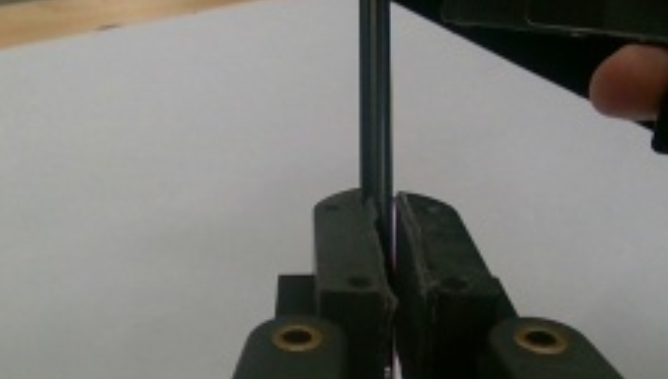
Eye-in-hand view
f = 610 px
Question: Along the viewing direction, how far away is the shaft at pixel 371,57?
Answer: 104 mm

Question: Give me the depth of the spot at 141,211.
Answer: 288 mm

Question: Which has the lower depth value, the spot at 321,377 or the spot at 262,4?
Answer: the spot at 321,377

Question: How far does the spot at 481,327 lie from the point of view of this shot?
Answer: 78 mm

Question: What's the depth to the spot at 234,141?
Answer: 353 mm

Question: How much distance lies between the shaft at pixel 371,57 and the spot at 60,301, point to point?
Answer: 187 mm

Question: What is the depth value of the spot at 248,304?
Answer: 257 mm

